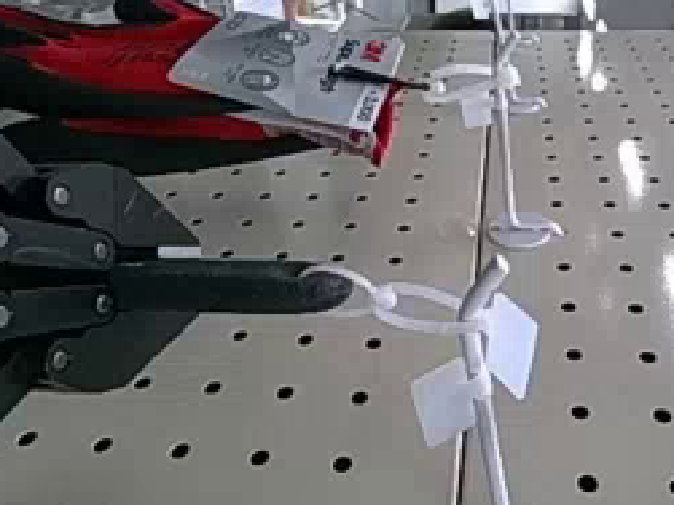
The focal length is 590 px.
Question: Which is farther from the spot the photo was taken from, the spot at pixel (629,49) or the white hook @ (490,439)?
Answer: spot at pixel (629,49)

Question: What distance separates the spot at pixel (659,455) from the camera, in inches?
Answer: 6.9

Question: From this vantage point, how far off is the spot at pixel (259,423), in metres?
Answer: 0.217

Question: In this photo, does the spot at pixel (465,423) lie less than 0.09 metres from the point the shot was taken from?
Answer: No

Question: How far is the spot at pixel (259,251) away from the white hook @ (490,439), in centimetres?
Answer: 19.8

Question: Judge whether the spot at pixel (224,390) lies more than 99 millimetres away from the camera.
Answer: Yes

